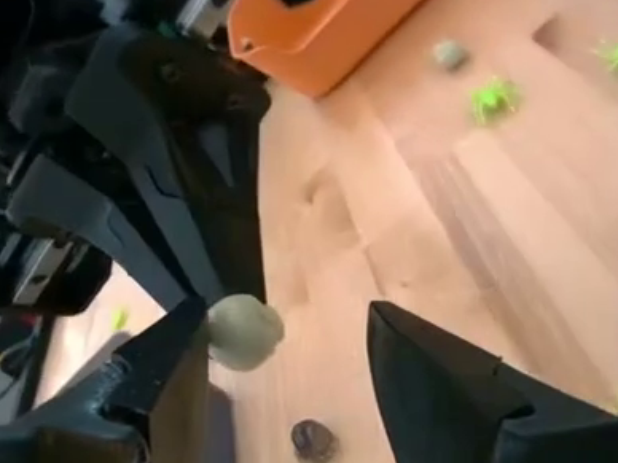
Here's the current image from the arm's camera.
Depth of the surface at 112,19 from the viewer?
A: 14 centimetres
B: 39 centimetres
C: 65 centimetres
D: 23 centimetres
A
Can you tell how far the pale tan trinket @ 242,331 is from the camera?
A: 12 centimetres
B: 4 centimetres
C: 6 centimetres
A
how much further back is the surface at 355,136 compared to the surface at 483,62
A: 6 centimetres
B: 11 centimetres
A
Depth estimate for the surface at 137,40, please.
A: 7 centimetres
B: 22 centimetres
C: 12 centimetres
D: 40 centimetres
C
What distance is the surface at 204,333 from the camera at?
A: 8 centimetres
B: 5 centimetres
A
